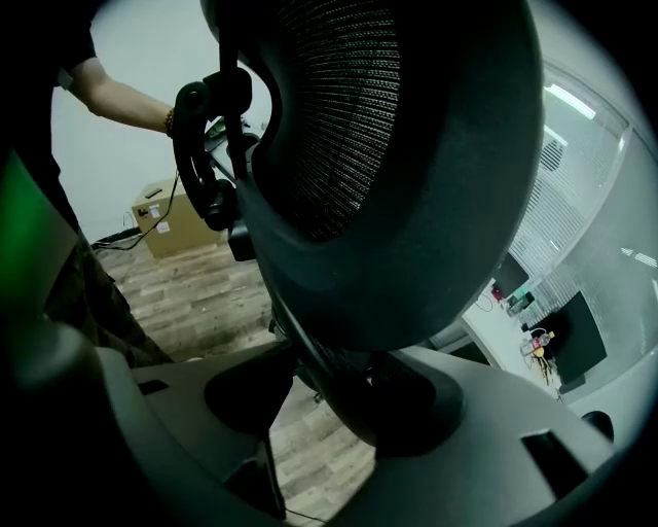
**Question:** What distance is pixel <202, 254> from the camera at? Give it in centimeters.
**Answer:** 121.4 centimeters.

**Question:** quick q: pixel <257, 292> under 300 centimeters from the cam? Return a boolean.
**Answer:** true

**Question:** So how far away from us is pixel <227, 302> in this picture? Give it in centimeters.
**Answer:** Looks like 102.2 centimeters.

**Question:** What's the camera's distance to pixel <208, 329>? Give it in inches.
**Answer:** It's 33.1 inches away.

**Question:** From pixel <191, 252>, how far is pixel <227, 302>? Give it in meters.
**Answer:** About 0.691 meters, straight-line.

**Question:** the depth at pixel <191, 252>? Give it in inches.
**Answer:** The camera is 46.7 inches from pixel <191, 252>.

